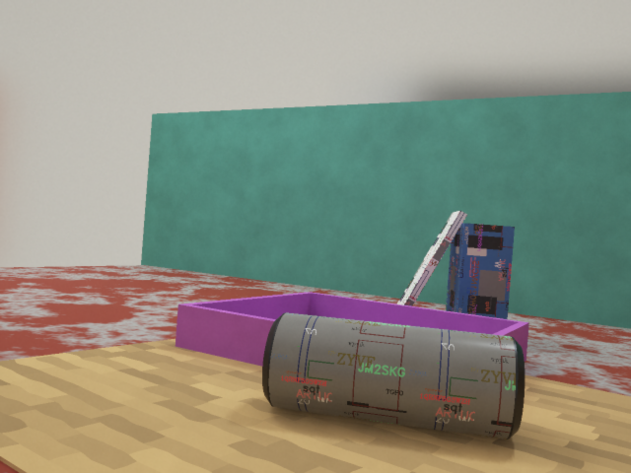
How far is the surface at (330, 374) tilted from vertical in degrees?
3°
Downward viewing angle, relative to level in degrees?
0°
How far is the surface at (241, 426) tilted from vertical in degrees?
90°
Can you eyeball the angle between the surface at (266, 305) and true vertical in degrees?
0°
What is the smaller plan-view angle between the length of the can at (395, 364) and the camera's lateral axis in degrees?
11°
